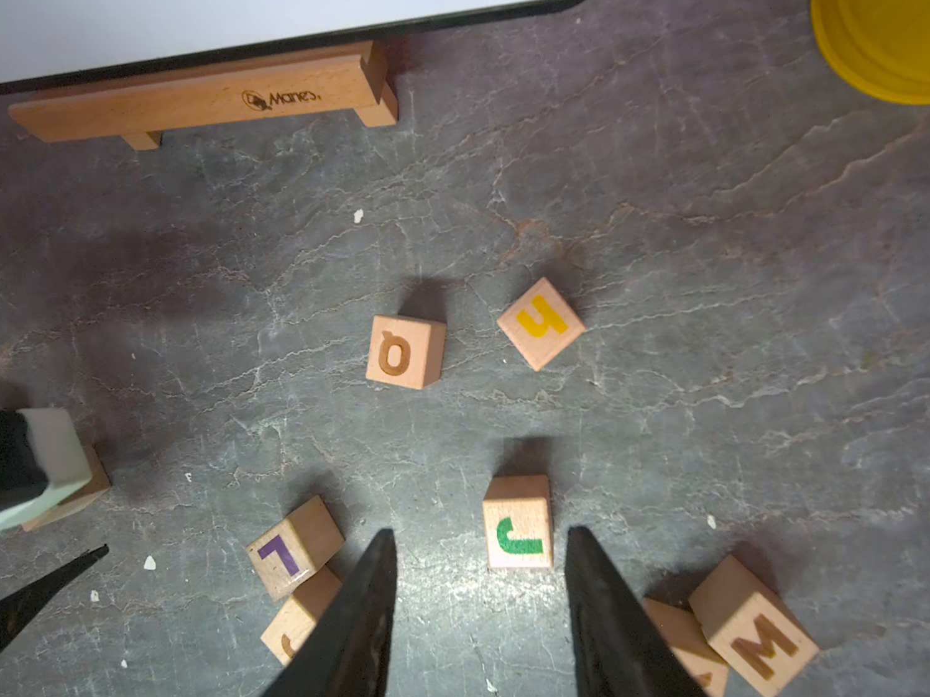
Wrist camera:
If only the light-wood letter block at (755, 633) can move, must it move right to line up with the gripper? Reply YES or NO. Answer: NO
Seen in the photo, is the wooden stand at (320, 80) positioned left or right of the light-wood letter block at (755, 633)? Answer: Left
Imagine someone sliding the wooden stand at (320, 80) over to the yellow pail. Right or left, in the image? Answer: Right
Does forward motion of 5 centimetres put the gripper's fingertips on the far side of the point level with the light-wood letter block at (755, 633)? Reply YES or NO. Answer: YES
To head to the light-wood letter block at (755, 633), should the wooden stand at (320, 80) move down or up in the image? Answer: Down
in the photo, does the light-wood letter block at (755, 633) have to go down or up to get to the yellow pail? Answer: Up
